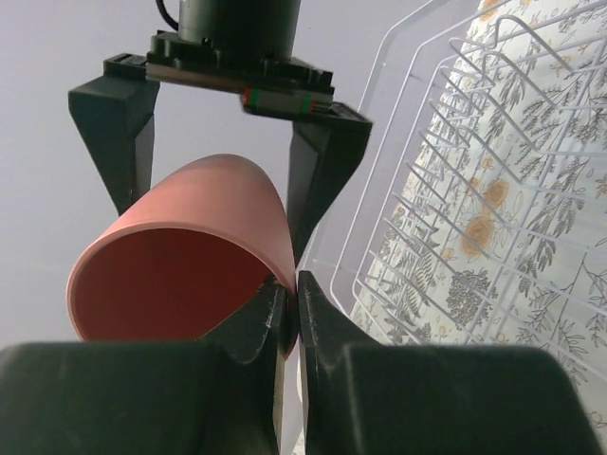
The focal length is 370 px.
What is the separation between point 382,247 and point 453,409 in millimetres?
510

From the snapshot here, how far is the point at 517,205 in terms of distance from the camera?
314mm

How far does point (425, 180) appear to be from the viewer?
0.466m

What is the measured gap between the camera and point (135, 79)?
0.608 ft

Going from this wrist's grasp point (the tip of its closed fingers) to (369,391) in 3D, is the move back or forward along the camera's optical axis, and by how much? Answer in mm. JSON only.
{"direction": "back", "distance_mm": 113}

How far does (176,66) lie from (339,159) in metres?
0.081

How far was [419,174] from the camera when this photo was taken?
1.585 ft

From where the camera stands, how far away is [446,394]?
3.1 cm

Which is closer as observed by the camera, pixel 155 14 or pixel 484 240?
pixel 484 240

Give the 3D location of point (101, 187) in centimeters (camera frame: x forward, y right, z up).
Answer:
(48.8, -25.8, 5.8)

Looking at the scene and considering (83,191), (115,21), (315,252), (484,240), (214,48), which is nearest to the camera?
(214,48)

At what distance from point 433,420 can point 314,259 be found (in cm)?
53.9

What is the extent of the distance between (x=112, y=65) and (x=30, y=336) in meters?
0.514

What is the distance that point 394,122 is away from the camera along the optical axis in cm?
52.0

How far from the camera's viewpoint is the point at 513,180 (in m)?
0.326

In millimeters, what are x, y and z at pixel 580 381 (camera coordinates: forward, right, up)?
(32, 24, -13)

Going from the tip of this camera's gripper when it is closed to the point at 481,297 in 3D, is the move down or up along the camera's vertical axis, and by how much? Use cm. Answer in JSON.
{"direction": "down", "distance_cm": 3.8}

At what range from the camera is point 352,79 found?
0.499m

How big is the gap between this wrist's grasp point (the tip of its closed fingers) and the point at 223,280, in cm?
4.5

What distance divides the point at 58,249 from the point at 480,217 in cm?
52.5

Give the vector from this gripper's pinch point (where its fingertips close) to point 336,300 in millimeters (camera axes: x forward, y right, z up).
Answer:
(441, 65, -93)

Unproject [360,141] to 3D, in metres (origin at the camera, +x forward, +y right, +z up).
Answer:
(0.174, 0.030, 0.042)

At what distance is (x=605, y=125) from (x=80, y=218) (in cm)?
56.3

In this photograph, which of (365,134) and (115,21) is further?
(115,21)

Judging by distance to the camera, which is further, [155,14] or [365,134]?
[155,14]

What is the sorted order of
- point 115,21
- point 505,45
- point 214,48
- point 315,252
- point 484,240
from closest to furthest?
point 214,48
point 484,240
point 505,45
point 115,21
point 315,252

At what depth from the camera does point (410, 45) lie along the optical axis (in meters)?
0.494
